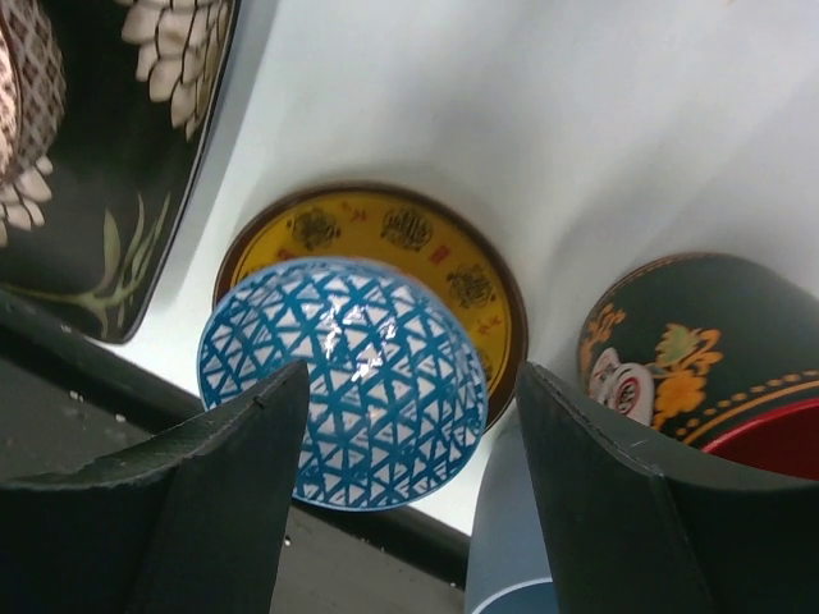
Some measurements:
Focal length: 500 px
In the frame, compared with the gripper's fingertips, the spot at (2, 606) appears lower.
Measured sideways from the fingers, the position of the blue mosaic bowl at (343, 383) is 3.4 centimeters to the left.
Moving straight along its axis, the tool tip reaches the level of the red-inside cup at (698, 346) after 1.1 centimeters.
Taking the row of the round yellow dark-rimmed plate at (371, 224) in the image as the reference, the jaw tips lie below it.
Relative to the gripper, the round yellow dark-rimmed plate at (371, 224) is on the left.
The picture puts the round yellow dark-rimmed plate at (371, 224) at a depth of 22.3 centimeters.
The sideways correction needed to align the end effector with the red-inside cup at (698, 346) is 9.2 centimeters to the right.
